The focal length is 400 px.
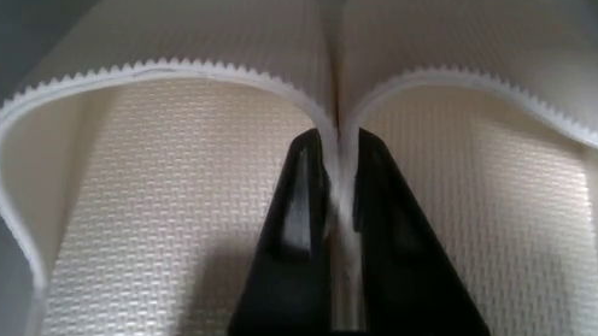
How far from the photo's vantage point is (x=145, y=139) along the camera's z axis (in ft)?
0.477

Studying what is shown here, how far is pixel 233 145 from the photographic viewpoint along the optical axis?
0.466ft

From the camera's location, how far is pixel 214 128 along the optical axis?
0.473 ft

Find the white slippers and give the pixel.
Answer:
(166,224)

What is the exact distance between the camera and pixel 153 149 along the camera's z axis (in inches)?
5.67
